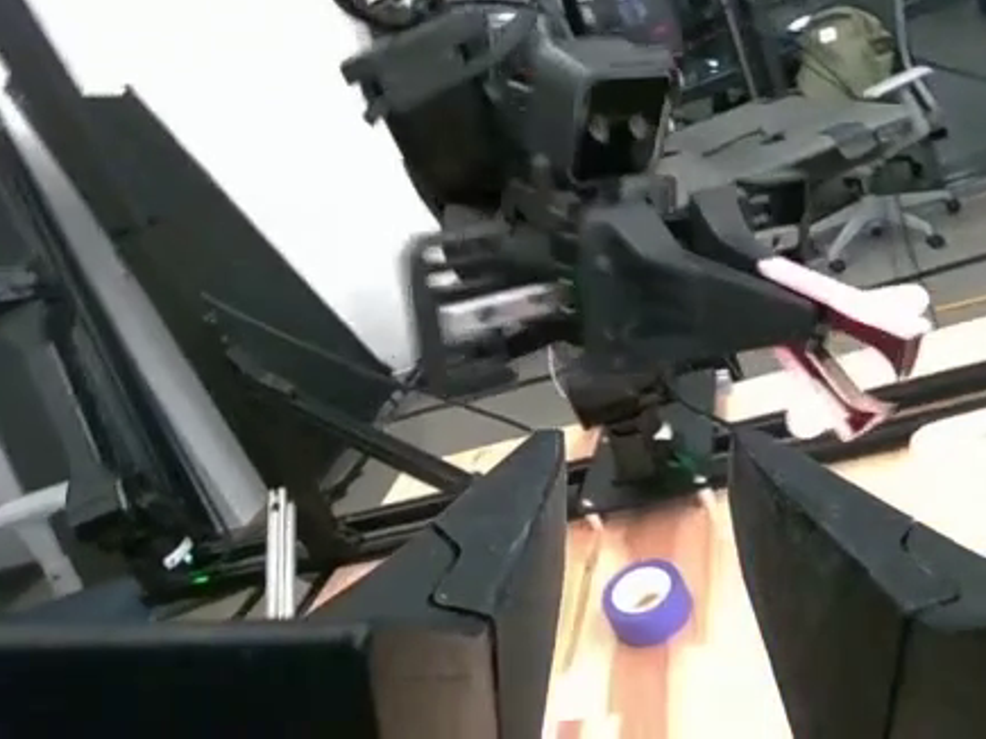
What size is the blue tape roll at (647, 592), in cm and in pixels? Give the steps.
Actual size ≈ 6.0 cm
Edge pixels: (609, 622), (684, 585)
Size in the image = √((684 − 609)² + (622 − 585)²) = 84 px
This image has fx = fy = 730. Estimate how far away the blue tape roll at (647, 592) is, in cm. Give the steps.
Depth = focal length × actual size ÷ size in the image = 730 × 6.0 ÷ 84 = 52.1 cm
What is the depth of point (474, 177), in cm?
31.8
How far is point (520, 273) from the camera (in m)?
0.259
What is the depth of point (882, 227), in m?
3.582
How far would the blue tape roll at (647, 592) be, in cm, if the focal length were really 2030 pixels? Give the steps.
Depth = focal length × actual size ÷ size in the image = 2030 × 6.0 ÷ 84 = 145.0 cm
